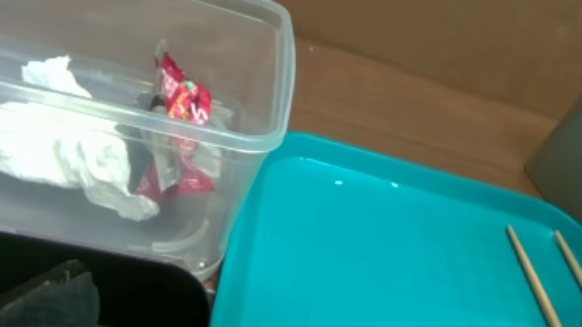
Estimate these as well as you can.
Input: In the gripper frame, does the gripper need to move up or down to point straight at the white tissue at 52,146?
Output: down
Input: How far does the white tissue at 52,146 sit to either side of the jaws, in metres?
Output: left by 0.158
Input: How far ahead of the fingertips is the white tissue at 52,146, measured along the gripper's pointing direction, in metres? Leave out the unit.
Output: 0.169
